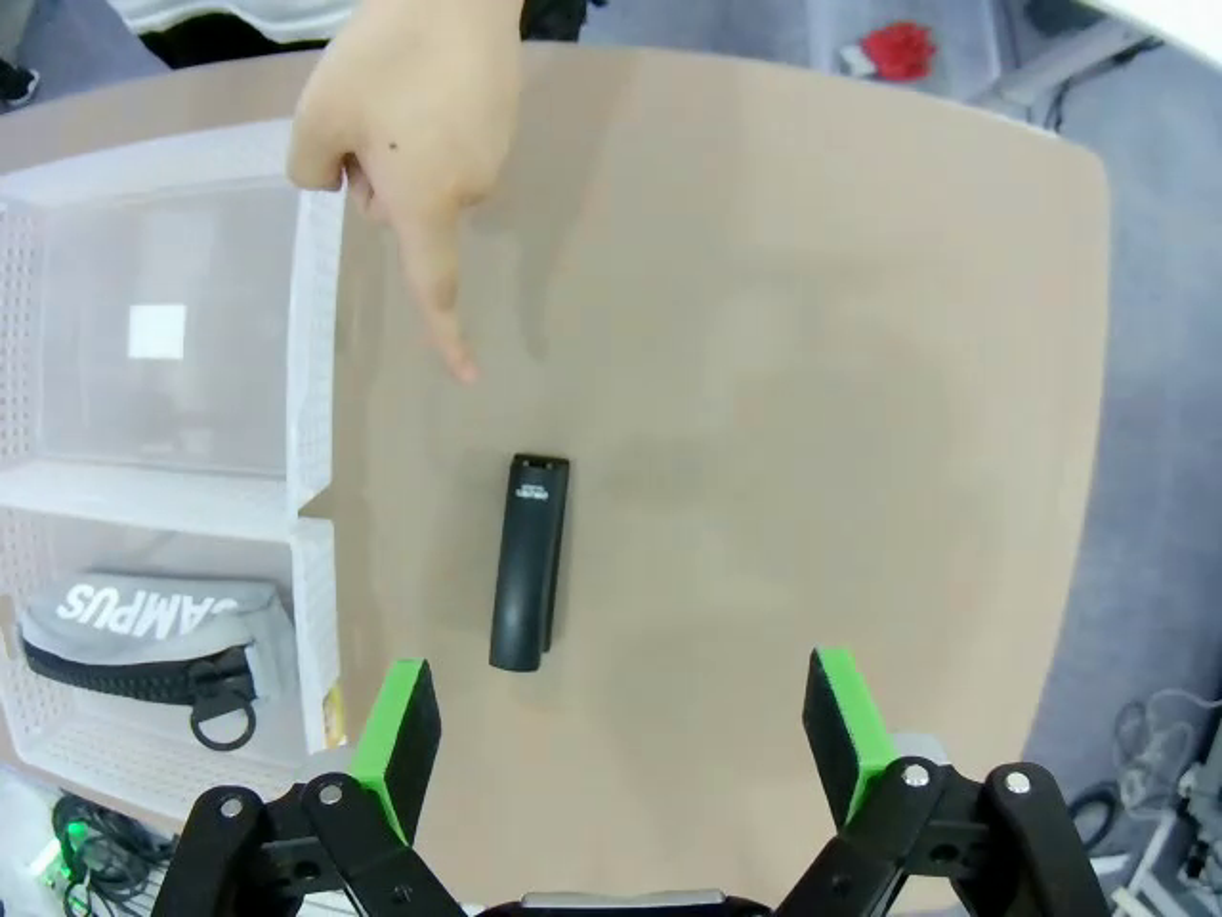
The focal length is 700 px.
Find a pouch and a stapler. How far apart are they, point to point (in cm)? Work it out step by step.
Pouch: at (132, 618), depth ≈ 37.2 cm
Stapler: at (531, 558), depth ≈ 36.1 cm
Gap in the image plane ≈ 27.7 cm
Depth gap = 37.2 - 36.1 = 1.1 cm
Distance = √(gap in the image plane² + depth gap²) = √(27.7² + 1.1²) = 27.7 cm
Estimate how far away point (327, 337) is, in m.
0.37
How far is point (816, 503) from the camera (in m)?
0.40
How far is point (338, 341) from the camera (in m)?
0.39
